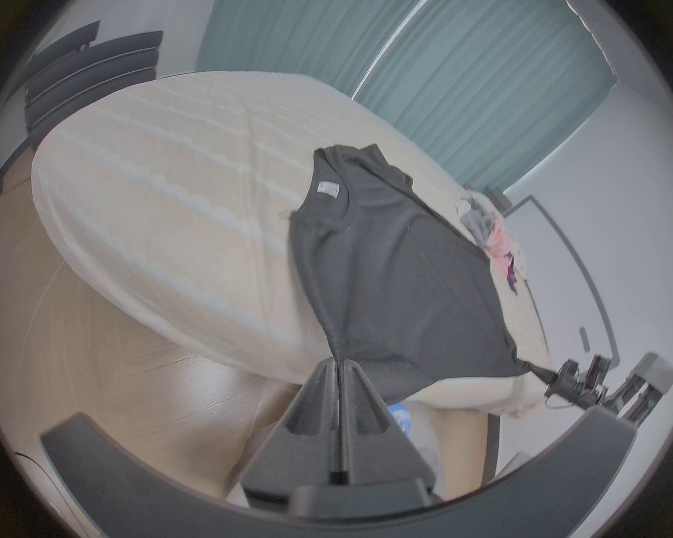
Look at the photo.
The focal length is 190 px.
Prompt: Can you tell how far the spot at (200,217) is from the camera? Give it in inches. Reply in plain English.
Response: The depth at the spot at (200,217) is 5.8in.

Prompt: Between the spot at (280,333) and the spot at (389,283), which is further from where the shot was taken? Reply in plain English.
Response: Of the pair the spot at (389,283) and the spot at (280,333), the one farther out is the spot at (389,283).

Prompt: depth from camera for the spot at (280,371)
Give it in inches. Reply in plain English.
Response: The depth of the spot at (280,371) is 7.5in.

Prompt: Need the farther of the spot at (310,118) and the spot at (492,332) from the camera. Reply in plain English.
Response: Comparing the spot at (310,118) with the spot at (492,332), the object at greater depth is the spot at (310,118).

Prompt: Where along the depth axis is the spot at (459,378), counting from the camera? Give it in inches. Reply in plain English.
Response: The spot at (459,378) appears at a camera distance of 8.8in.

